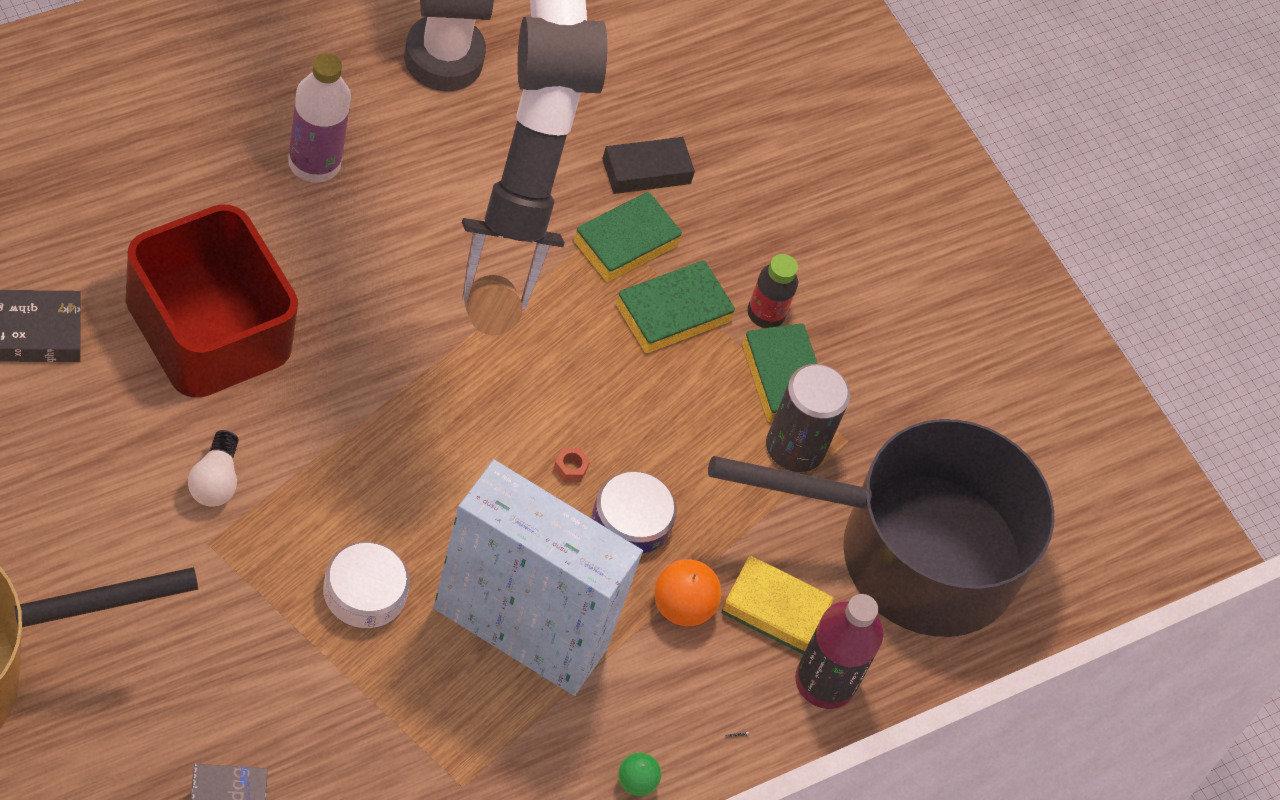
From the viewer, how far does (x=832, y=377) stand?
3.086 m

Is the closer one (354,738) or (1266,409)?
(354,738)

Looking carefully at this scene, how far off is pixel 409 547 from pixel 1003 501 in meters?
0.639

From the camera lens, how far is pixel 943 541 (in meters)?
3.145

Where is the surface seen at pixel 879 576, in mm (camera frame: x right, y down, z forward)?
(247, 182, 3045)

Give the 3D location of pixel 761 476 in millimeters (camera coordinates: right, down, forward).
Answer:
(123, 77, 2993)

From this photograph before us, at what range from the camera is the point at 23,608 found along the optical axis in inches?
110.18

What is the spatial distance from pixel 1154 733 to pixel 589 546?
0.731 m

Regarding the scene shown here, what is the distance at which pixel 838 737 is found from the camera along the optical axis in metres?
3.006

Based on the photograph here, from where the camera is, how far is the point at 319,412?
122.04 inches

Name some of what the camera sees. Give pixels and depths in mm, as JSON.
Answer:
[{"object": "bottle", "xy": [320, 121], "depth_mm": 3156}, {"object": "sponge", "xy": [627, 236], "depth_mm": 3252}]

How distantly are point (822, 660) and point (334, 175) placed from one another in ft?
2.586

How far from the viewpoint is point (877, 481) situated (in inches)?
123.86

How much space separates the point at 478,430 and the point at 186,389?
30.8cm

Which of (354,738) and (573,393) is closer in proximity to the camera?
(354,738)

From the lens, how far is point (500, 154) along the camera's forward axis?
331.4 centimetres

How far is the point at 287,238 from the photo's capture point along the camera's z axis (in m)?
3.206

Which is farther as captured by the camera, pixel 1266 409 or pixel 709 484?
pixel 1266 409
